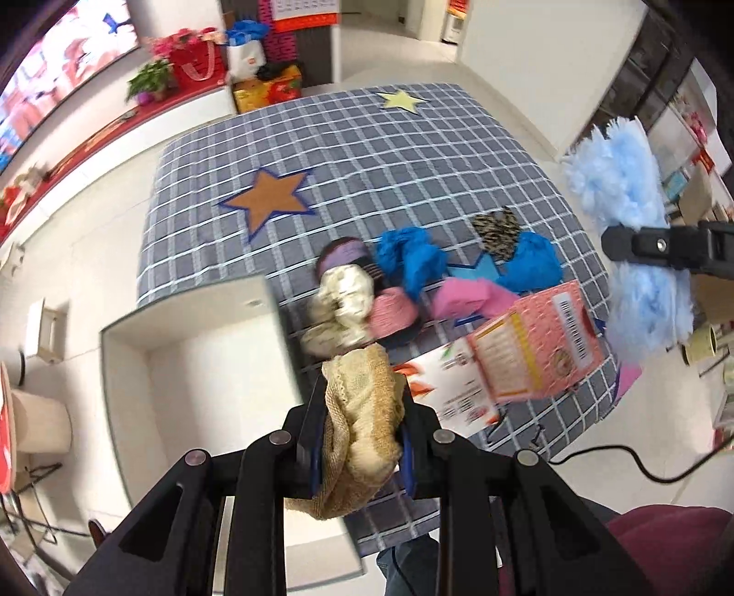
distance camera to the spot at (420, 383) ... 24.4cm
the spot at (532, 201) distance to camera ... 40.6cm
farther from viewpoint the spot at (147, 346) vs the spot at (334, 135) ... The spot at (334, 135)
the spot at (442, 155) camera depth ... 43.2cm
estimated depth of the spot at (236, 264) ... 34.7cm
